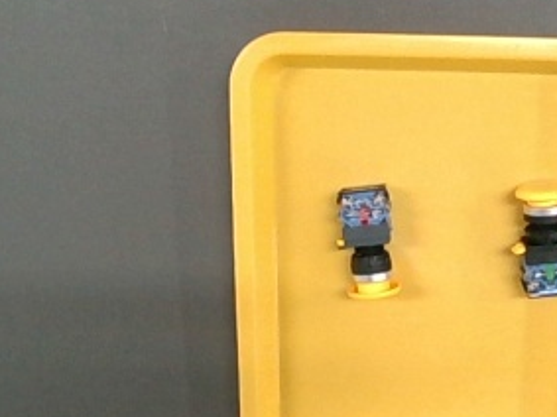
**Is distance camera to the tray at (430, 412) smaller than 950 mm?**
yes

**Is distance camera to the spot at pixel (396, 254) smaller than 320 mm?**
no

**Is distance camera to the buttons at (367, 244) smaller than 250 mm?**
no

**Is distance camera to the spot at pixel (306, 65) smaller than 1000 mm?**
yes

**Is distance camera to the spot at pixel (182, 378) smaller than 1000 mm?**
yes

**Is distance camera to the spot at pixel (219, 286) smaller than 300 mm?**
no

**How much further from the camera does the spot at pixel (30, 266) appear to be than the spot at pixel (372, 50)? Report lengths in mm.**
103 mm

